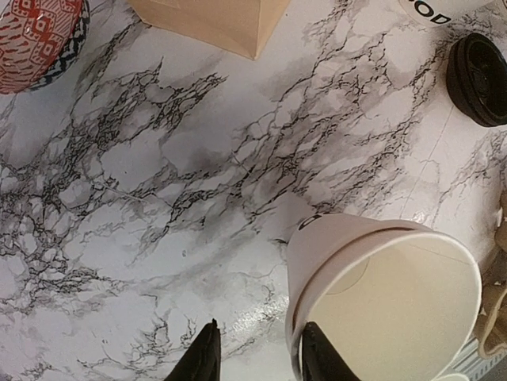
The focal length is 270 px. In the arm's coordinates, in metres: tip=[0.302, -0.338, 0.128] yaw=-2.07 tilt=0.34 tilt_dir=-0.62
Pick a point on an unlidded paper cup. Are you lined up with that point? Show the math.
Unlidded paper cup: pixel (390, 289)
Going straight down, the gripper lands at: (255, 248)
Offset right in the picture: about 0.084 m
Offset up in the picture: about -0.014 m
Picture right, in the arm's axes = (cos(yaw), sin(yaw)) = (cos(-2.07), sin(-2.07)) = (-0.479, -0.878)
Picture up, in the arm's axes = (-sin(yaw), cos(yaw)) = (0.878, -0.479)
Move = offset right * picture right + offset up * picture up = 0.084 * (-0.479, -0.878) + (-0.014) * (0.878, -0.479) = (-0.053, -0.067) m
Target = tip + move = (0.302, -0.338) + (-0.053, -0.067) = (0.249, -0.405) m
Length of the move = sqrt((-0.053)^2 + (-0.067)^2) = 0.085 m
Lined up (within 0.02 m)? 0.085 >= 0.02, so no
